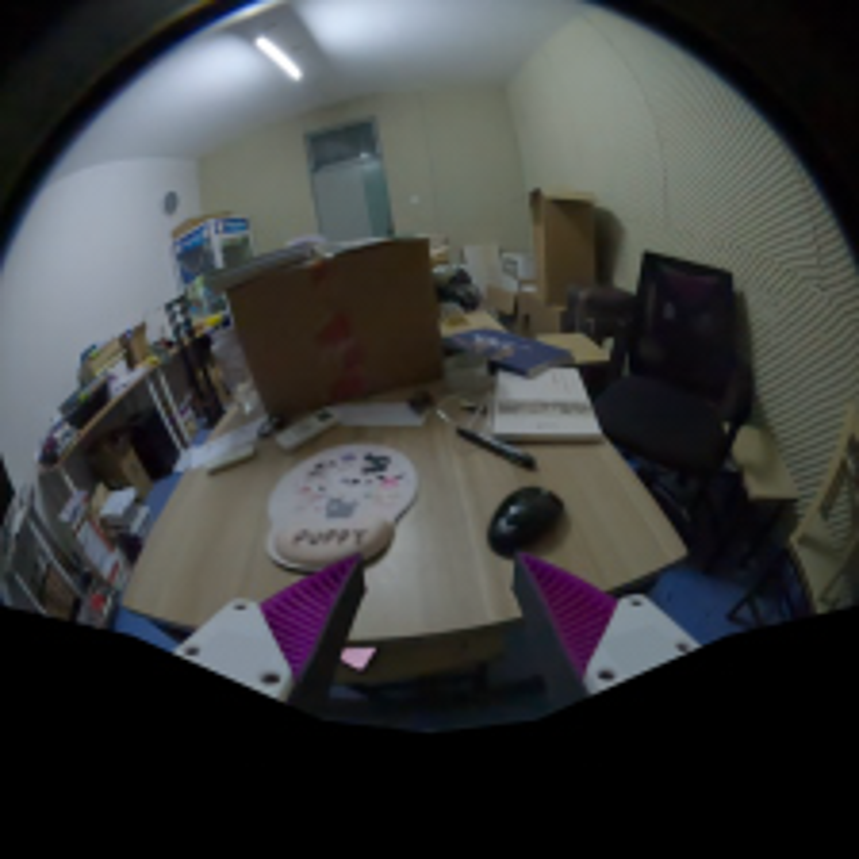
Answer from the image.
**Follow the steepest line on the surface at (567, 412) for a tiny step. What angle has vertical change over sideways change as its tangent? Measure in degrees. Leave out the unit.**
1

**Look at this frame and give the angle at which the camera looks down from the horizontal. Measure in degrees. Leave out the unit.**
33

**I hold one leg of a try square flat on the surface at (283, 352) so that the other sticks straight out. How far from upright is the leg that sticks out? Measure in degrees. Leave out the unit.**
88

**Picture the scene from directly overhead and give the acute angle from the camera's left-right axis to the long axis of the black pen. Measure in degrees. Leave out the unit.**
49

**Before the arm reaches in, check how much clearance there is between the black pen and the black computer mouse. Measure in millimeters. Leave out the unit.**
85

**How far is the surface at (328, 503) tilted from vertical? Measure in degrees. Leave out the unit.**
89

